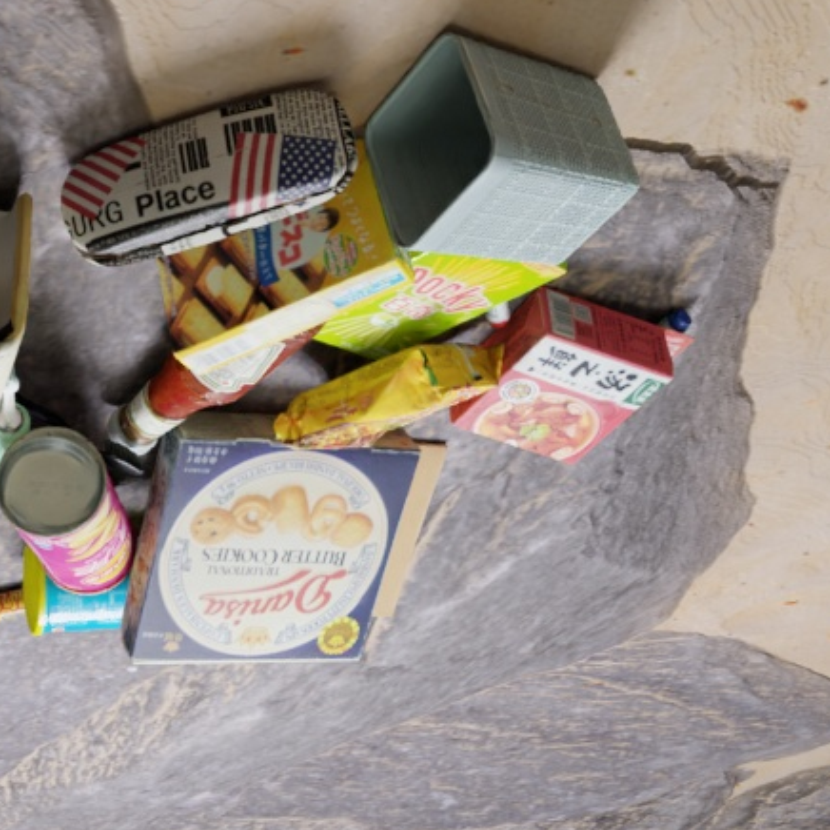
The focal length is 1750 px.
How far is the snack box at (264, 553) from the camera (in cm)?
122.7
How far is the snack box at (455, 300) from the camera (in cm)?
105.3
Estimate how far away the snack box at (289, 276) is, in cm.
98.0
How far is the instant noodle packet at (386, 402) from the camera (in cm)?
113.0
